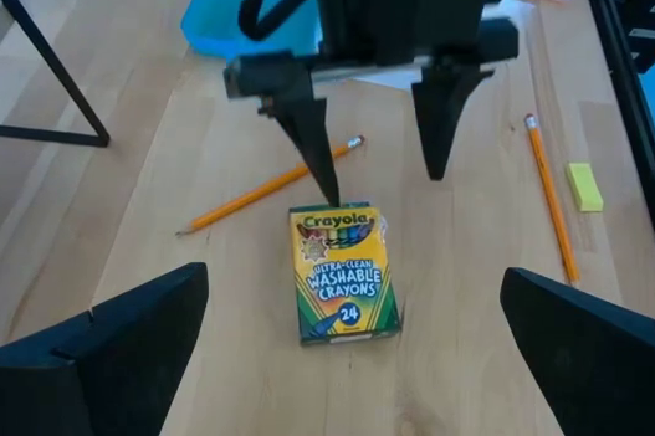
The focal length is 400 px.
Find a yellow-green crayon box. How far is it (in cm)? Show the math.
Pixel: (342, 272)
Edge pixels: (294, 277), (388, 268)
Apparent size = √((388 − 294)² + (277 − 268)²) = 94 px
Real size ≈ 7.0 cm
Distance = focal length × real size / apparent size = 400 × 7.0 / 94 = 29.8 cm
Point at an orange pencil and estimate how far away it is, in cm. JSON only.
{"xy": [292, 175], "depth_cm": 36.2}
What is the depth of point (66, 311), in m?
0.301
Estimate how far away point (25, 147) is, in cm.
36.3
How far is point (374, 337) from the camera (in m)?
0.290
